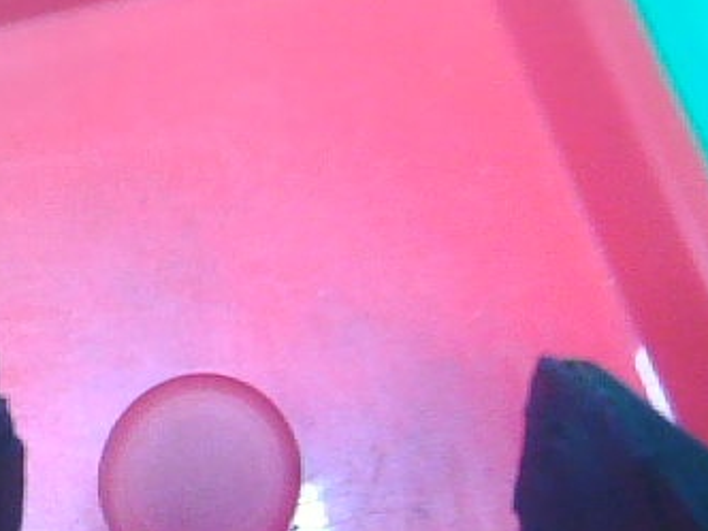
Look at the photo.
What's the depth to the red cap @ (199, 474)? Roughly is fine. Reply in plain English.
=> The camera is 19 centimetres from the red cap @ (199, 474).
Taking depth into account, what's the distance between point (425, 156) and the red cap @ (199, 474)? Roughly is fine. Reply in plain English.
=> About 14 centimetres.
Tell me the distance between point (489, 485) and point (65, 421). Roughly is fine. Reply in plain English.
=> That's roughly 11 centimetres.
